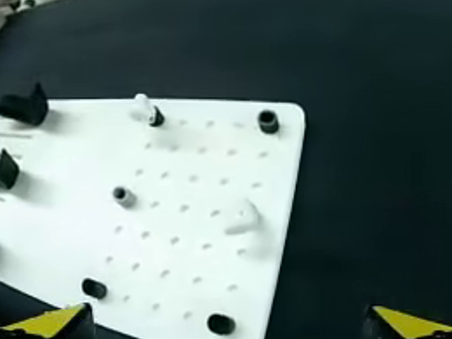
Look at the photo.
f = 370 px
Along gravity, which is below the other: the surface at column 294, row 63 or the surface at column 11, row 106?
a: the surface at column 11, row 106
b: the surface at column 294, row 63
b

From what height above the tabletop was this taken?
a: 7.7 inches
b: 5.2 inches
a

